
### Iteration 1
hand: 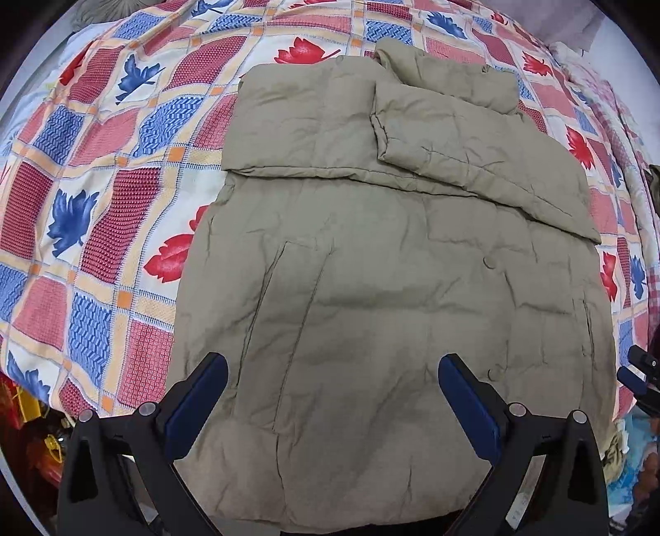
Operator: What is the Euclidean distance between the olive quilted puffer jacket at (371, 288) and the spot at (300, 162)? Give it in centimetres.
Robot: about 12.4 cm
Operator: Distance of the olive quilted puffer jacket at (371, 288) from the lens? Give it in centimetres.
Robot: about 19.2 cm
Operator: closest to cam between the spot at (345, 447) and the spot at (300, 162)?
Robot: the spot at (345, 447)

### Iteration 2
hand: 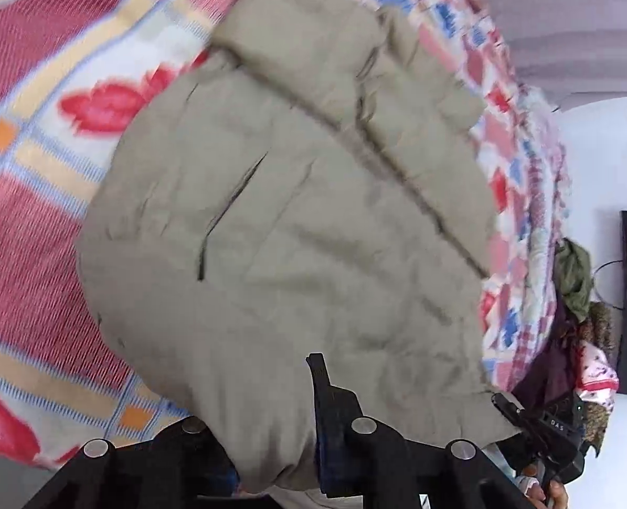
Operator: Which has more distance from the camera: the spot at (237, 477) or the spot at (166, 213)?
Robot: the spot at (166, 213)
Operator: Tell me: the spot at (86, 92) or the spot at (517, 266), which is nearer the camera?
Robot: the spot at (86, 92)
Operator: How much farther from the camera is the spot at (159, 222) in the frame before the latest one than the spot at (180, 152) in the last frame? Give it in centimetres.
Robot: 3.4 cm
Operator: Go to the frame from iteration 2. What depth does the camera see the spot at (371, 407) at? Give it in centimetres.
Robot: about 24.3 cm
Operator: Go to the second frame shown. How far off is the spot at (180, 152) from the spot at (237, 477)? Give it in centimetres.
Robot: about 17.6 cm
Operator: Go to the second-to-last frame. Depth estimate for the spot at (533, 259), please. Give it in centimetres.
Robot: about 21.9 cm
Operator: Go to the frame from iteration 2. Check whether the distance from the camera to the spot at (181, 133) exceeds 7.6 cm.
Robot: yes
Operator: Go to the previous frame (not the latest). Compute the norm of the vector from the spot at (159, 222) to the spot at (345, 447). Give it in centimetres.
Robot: about 27.0 cm
